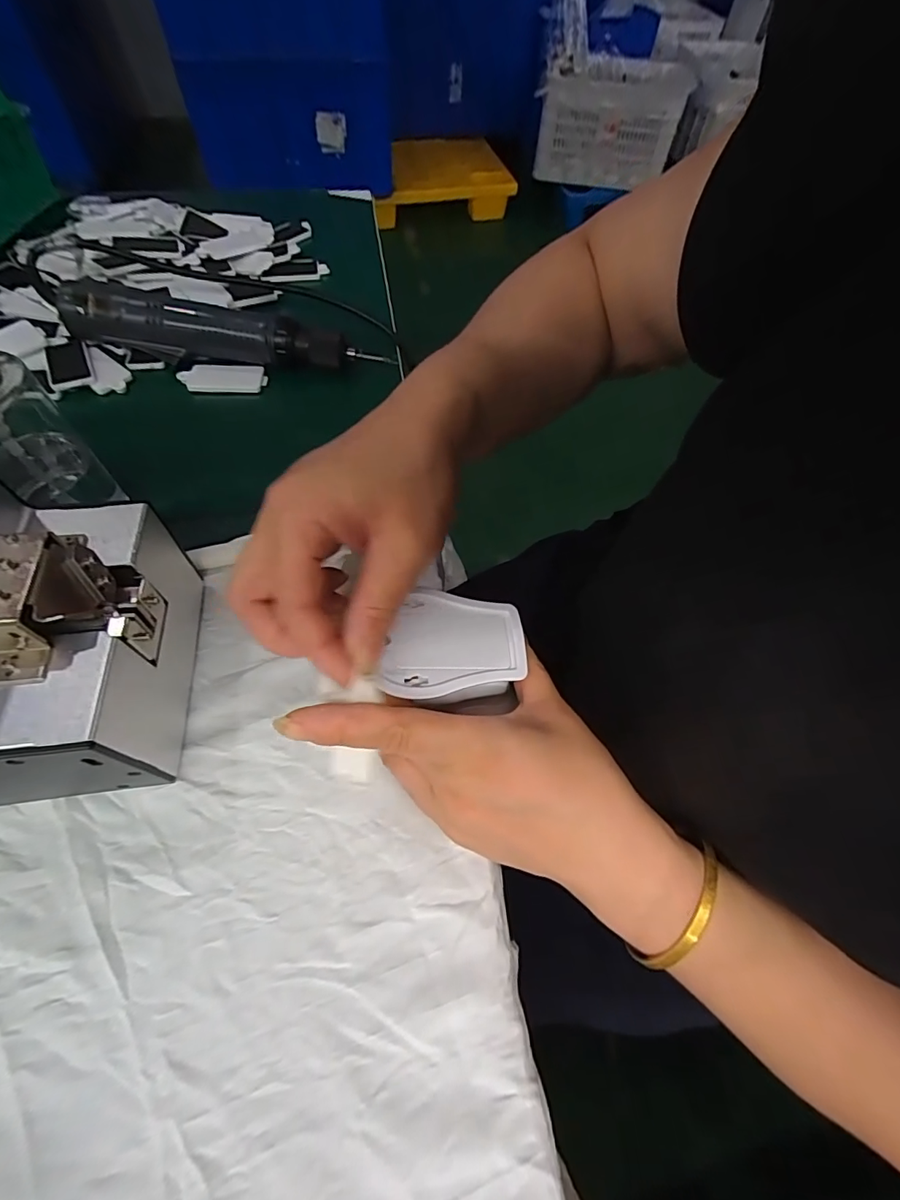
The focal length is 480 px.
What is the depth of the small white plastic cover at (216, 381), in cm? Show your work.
Edge pixels: (175, 377), (267, 381)
True size across the view ≈ 8.0 cm
Apparent size = √((267 − 175)² + (381 − 377)²) = 92 px
Depth = focal length × true size ÷ apparent size = 480 × 8.0 ÷ 92 = 41.7 cm
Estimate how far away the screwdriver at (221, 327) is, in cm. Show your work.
Edge pixels: (55, 300), (392, 364)
True size across the view ≈ 29.1 cm
Apparent size = √((392 − 55)² + (364 − 300)²) = 343 px
Depth = focal length × true size ÷ apparent size = 480 × 29.1 ÷ 343 = 40.7 cm
